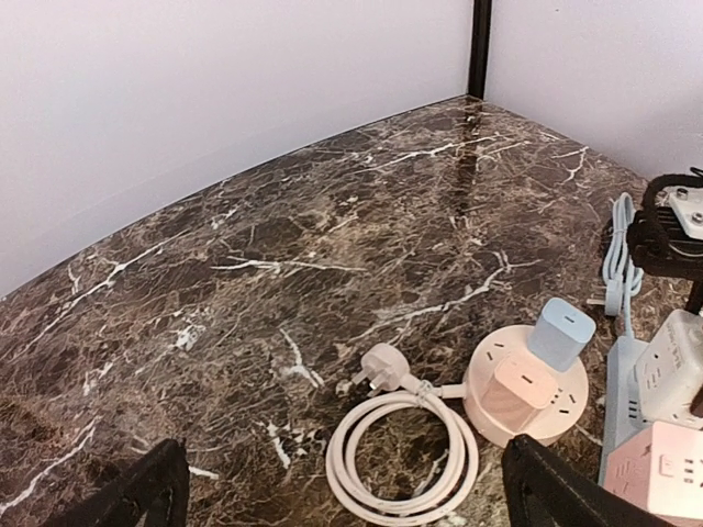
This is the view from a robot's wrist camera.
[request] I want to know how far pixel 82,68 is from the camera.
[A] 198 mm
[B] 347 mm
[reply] [B]
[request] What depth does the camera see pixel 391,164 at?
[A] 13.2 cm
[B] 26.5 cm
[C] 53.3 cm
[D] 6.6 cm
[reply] [C]
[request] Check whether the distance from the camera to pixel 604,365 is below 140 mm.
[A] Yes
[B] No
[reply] [B]
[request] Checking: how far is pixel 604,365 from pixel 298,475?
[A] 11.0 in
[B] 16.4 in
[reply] [A]
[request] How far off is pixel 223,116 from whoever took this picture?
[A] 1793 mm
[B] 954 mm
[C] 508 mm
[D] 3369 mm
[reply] [C]
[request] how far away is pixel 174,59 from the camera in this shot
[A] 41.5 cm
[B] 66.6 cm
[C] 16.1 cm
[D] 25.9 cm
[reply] [A]
